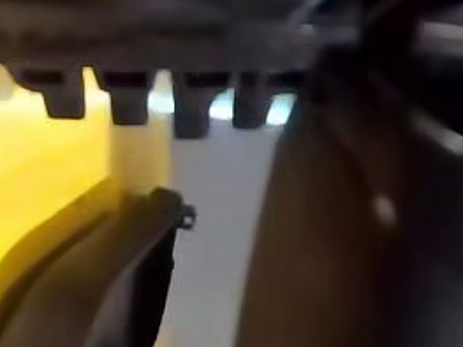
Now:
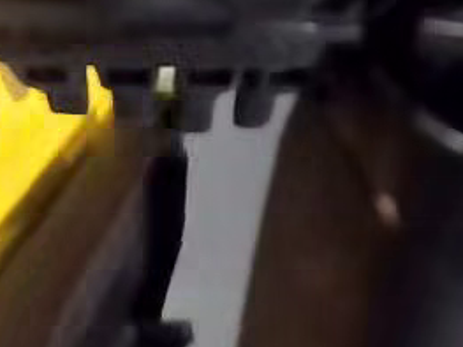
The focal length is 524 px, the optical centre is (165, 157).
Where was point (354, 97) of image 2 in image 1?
on the gripper
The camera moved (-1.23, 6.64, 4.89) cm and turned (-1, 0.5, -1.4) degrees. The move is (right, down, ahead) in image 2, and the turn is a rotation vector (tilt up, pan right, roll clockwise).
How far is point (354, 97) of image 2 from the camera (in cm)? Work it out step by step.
In image 1: it moves with the camera, so can't triangulate
Depth ≈ 6.0 cm
